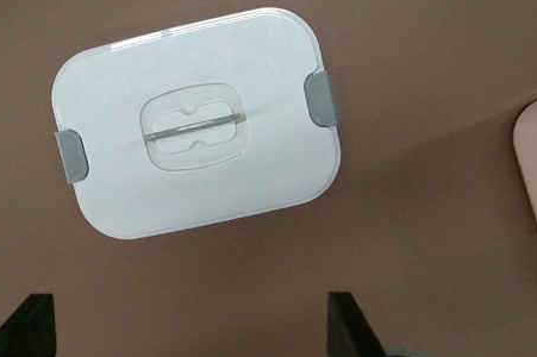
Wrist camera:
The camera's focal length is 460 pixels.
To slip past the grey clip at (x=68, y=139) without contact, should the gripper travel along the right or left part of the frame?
Right.

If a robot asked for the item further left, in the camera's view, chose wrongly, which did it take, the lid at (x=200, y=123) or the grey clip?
The lid.

